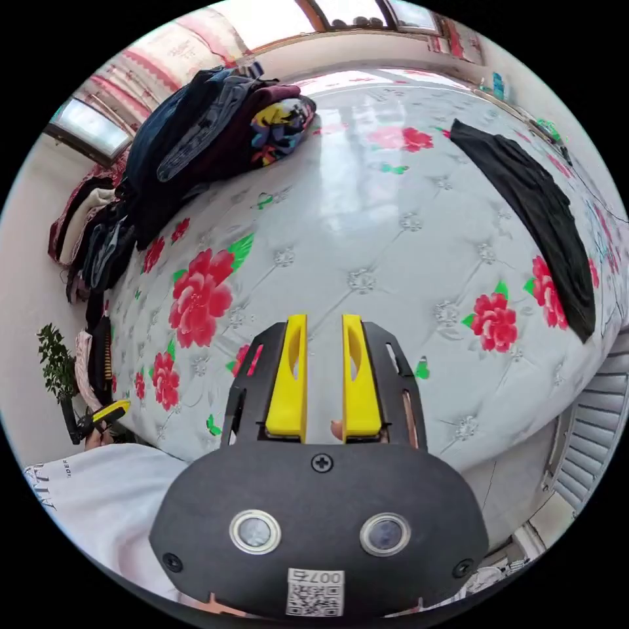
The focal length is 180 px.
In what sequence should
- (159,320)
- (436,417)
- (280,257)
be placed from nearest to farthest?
(436,417) → (280,257) → (159,320)

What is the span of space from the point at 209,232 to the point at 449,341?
1.892ft

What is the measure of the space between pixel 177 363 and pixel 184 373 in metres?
0.039

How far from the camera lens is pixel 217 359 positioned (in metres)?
0.330

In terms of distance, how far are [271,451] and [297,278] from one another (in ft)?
0.925

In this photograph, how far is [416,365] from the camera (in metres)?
0.230

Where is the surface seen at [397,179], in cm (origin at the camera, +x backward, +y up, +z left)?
(-28.7, 28.2, -17.3)

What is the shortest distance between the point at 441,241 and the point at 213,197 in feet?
2.072

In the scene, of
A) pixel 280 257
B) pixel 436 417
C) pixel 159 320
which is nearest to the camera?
pixel 436 417

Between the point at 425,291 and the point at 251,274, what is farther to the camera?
the point at 251,274

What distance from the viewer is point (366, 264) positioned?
0.277 meters

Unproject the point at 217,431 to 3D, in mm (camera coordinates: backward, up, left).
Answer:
(-301, -225, 190)

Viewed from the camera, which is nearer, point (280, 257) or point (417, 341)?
point (417, 341)

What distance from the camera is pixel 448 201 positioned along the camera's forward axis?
0.249 meters

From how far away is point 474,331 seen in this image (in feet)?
0.691

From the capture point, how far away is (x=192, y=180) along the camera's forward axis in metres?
0.429

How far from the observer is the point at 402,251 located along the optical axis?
0.862 feet

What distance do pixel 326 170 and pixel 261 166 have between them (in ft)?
0.711

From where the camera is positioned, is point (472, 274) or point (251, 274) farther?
point (251, 274)

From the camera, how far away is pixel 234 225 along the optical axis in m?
0.392

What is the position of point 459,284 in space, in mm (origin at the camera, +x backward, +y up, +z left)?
(-228, 54, -228)

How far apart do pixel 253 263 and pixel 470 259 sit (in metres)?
0.395

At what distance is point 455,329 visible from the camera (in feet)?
0.725
